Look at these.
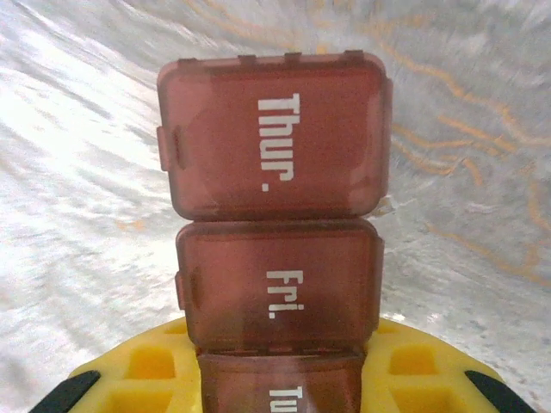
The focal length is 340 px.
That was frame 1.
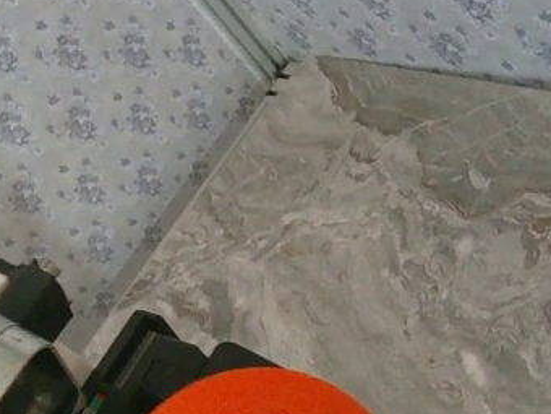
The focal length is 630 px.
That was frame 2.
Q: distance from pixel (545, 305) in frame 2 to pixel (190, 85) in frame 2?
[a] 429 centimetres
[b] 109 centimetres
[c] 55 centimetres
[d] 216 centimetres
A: c
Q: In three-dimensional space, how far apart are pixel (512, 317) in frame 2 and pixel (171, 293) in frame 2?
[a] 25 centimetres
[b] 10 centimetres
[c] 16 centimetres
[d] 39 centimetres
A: d
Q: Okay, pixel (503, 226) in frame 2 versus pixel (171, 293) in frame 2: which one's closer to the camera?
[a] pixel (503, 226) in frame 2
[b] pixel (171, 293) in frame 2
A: a
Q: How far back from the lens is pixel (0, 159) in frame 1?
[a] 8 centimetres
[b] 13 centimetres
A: b
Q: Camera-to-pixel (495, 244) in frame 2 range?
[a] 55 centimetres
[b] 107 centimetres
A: a
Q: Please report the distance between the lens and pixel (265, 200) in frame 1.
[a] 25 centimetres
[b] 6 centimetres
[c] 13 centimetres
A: b
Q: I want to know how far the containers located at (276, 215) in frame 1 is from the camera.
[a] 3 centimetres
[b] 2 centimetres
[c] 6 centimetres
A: c
